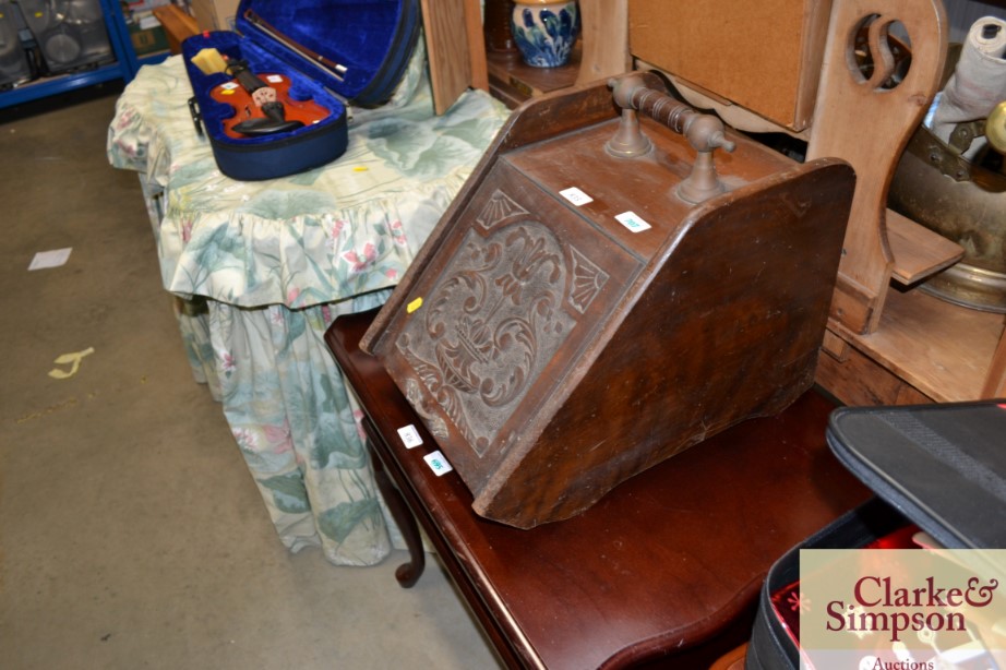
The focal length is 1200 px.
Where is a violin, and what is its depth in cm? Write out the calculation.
Pixel: (263, 104)
Edges: (211, 91), (326, 117)
Size in pixels = sqrt((326 - 211)**2 + (117 - 91)**2) = 118 px
Physical size ~ 24.4 cm
Depth = focal length * physical size / size in pixels = 1200 * 24.4 / 118 = 248.1 cm
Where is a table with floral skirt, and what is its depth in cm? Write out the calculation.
Pixel: (295, 280)
Edges: (177, 58), (299, 547)
Size in pixels = sqrt((299 - 177)**2 + (547 - 58)**2) = 504 px
Physical size ~ 101.3 cm
Depth = focal length * physical size / size in pixels = 1200 * 101.3 / 504 = 241.2 cm
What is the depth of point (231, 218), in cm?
221.5
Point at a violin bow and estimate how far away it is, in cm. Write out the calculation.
Pixel: (296, 46)
Edges: (244, 13), (345, 75)
Size in pixels = sqrt((345 - 244)**2 + (75 - 13)**2) = 119 px
Physical size ~ 26.8 cm
Depth = focal length * physical size / size in pixels = 1200 * 26.8 / 119 = 270.3 cm
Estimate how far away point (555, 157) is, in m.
1.926
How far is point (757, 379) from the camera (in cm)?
185.8
